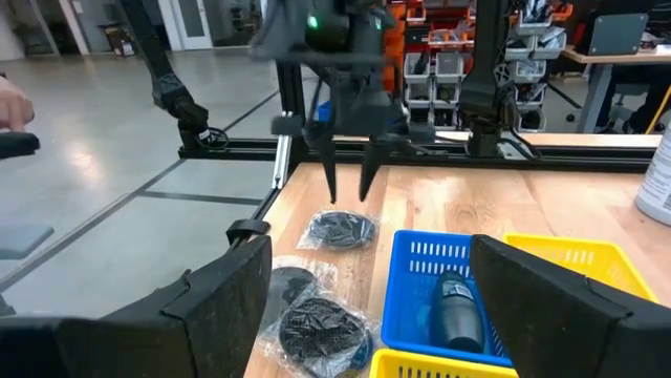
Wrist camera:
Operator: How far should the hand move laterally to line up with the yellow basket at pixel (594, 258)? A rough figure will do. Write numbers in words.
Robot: Right twenty-six centimetres
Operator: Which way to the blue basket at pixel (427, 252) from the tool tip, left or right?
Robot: Right
